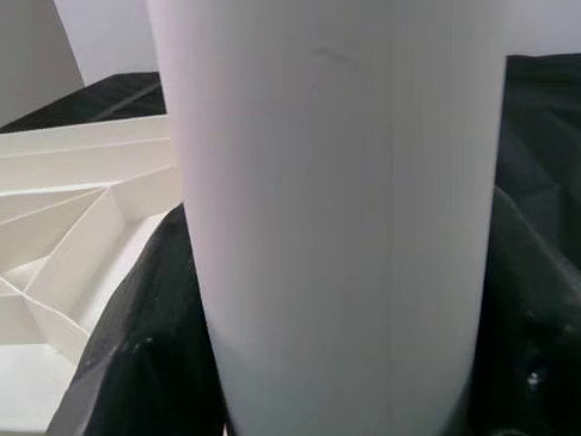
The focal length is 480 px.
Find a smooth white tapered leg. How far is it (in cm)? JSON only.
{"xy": [329, 4], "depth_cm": 5.3}
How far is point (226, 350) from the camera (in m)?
0.060
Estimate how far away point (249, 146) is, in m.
0.055
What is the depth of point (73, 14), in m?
0.840
